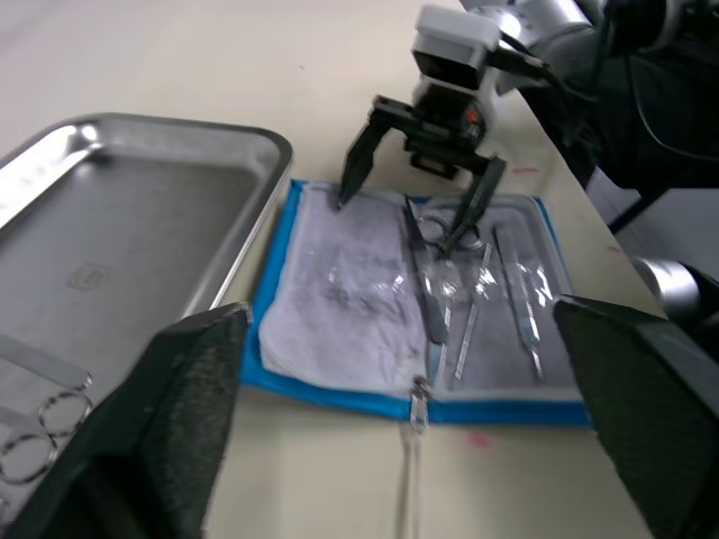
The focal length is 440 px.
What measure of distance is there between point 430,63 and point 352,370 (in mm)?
170

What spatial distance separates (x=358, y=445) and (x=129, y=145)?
310mm

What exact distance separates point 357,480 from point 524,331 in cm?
10.9

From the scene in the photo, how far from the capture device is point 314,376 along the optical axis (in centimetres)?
20.5

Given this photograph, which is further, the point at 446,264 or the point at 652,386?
the point at 446,264

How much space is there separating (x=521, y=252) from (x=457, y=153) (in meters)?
0.073

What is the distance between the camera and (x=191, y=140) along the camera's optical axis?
0.343 metres

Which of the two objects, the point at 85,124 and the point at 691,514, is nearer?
the point at 691,514

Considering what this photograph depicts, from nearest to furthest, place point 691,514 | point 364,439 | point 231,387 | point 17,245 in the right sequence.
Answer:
point 691,514 < point 231,387 < point 364,439 < point 17,245

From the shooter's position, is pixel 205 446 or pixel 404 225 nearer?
pixel 205 446

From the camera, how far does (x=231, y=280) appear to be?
0.254 meters

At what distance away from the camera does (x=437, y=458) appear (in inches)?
7.22

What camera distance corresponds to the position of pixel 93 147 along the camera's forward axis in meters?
0.362

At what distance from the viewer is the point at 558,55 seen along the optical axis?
13.84 inches

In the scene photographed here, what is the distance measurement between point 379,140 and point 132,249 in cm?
17.8

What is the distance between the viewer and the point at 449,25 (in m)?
0.219

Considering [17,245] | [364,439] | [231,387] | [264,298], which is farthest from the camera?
[17,245]

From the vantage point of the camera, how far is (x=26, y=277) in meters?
0.276

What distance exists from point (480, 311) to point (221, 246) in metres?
0.164

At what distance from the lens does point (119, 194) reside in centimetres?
33.1

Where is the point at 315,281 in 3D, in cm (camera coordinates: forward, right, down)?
(24.9, -2.5, 0.7)

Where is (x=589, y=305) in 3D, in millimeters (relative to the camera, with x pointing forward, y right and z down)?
(87, 46, 8)

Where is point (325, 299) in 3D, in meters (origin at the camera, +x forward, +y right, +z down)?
(0.240, -0.019, 0.017)
